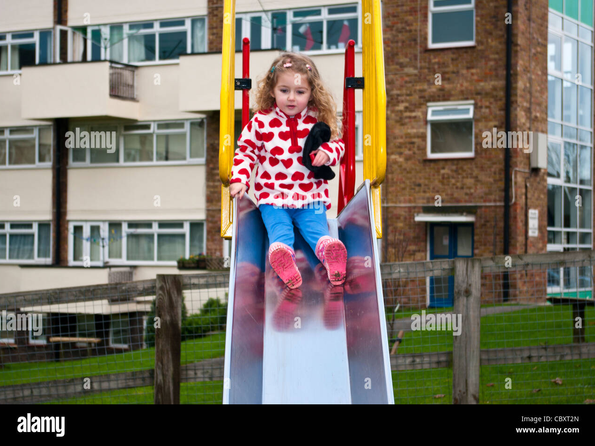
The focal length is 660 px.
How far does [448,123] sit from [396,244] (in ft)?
10.4

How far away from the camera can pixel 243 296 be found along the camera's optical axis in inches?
146

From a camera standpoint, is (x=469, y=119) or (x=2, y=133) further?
(x=2, y=133)

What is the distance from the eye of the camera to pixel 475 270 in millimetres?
4823

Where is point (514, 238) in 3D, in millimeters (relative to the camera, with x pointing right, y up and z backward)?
(4858, -357, -14721)

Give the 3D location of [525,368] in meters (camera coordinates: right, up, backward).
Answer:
(2.27, -1.45, -6.55)

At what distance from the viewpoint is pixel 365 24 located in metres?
4.93

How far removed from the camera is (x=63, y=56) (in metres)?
17.7

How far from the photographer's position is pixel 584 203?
58.1ft

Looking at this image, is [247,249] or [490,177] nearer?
[247,249]

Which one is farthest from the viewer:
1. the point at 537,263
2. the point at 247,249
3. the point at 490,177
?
the point at 490,177

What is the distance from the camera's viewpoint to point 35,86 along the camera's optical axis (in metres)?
16.7

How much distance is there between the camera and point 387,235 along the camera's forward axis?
15256 millimetres

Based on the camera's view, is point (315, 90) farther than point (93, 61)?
No

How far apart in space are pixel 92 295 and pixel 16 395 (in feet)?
3.08

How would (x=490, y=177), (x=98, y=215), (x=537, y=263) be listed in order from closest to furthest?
(x=537, y=263)
(x=490, y=177)
(x=98, y=215)

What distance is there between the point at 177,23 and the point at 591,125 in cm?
1133

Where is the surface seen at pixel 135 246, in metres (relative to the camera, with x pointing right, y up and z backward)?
(-4.27, -0.63, -17.38)

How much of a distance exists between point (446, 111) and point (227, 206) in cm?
1177

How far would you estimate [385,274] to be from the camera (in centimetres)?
491

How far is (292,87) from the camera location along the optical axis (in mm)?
4227

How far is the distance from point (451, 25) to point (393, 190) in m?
3.97

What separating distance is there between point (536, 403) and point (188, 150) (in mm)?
13065
